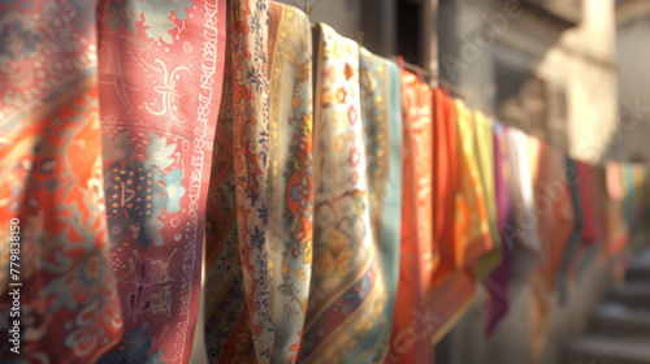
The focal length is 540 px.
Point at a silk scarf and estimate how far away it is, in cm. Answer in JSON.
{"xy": [382, 164], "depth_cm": 119.9}
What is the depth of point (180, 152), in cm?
81.4
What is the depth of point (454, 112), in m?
1.456
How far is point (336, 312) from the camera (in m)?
1.059
